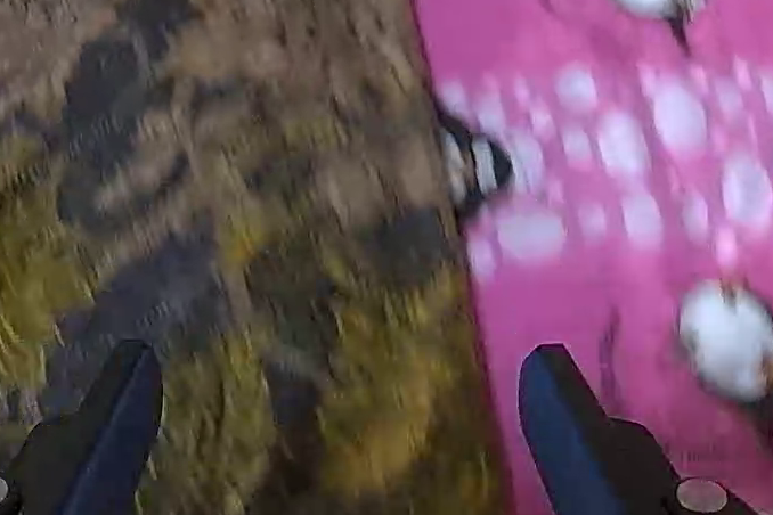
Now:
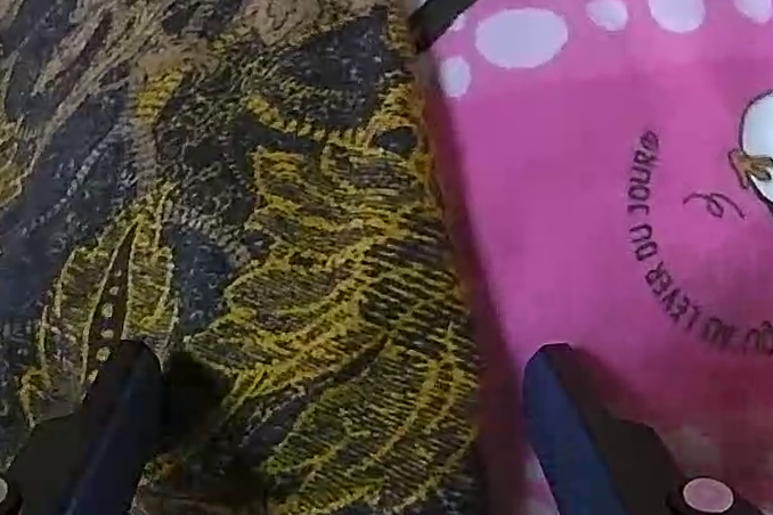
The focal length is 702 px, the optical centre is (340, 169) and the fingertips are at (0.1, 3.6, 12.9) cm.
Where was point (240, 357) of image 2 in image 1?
[329, 460]
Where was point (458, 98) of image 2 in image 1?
[483, 277]
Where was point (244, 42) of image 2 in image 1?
[321, 215]
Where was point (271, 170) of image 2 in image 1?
[351, 327]
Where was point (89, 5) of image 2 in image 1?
[152, 132]
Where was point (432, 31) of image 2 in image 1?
[466, 222]
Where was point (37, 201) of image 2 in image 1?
[121, 316]
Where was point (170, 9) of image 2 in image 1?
[250, 167]
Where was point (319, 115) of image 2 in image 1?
[387, 288]
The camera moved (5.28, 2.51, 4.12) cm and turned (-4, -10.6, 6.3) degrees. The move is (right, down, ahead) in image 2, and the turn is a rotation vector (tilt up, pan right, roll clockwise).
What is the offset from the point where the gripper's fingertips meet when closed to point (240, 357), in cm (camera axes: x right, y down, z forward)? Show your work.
Same point in image 1: (329, 460)
Lens distortion: large, but it mostly cancels out here
Corrected for the turn = (329, 460) rotated by (4, 10.6, -6.3) degrees = (488, 401)
Shift in x = 488 − 240 = 248 px
Pixels from centre = 488 − 340 = 148 px
Depth = (focal length × move right − pixels from centre × move ahead) ÷ shift = (702 × 5.28 − 148 × 4.12) ÷ 248 = (3706.56 − 609.76) ÷ 248 = 3096.8 ÷ 248 = 12.5 cm
Right of the camera = (x − centre x) × depth ÷ focal length = (240 − 340) × 12.5 ÷ 702 = -1.8 cm
Down from the camera = (y − centre y) × depth ÷ focal length = (357 − 169) × 12.5 ÷ 702 = 3.3 cm
From the fingertips = (right, down, depth) − fingertips = (-1.8, 3.3, 12.5) − (0.1, 3.6, 12.9) = (-1.9, -0.3, -0.4) cm
If I closed now, would that point be between the fingertips? yes
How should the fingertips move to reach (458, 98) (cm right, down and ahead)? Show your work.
Same point in image 1: (483, 277)
Lens distortion: small
Corrected for the turn = (483, 277) rotated by (4, 10.6, -6.3) degrees = (632, 208)
Shift in x = 632 − 458 = 174 px
Pixels from centre = 632 − 340 = 292 px
Depth = (focal length × move right − pixels from centre × move ahead) ÷ shift = (702 × 5.28 − 292 × 4.12) ÷ 174 = (3706.56 − 1203.04) ÷ 174 = 2503.52 ÷ 174 = 14.4 cm
Right of the camera = (x − centre x) × depth ÷ focal length = (458 − 340) × 14.4 ÷ 702 = 2.4 cm
Down from the camera = (y − centre y) × depth ÷ focal length = (98 − 169) × 14.4 ÷ 702 = -1.5 cm
From the fingertips = (right, down, depth) − fingertips = (2.4, -1.5, 14.4) − (0.1, 3.6, 12.9) = (2.3, -5.1, 1.5) cm
If I closed now, would that point be between the fingertips? no
